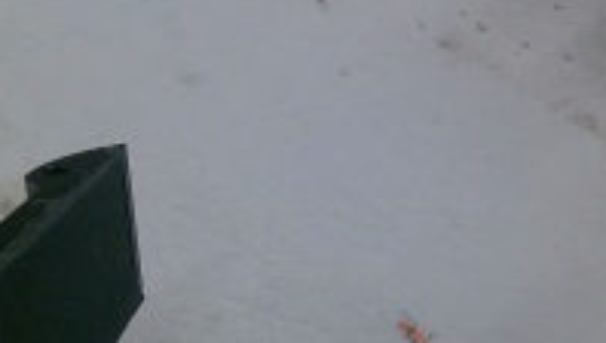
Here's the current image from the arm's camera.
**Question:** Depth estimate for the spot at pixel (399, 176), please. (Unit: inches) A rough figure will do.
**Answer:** About 7 in from the camera.

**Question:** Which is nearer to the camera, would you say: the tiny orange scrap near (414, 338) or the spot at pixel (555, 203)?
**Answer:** Closer: the tiny orange scrap near (414, 338)

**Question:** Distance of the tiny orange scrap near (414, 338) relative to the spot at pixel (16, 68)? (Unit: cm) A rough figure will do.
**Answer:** Roughly 15 cm.

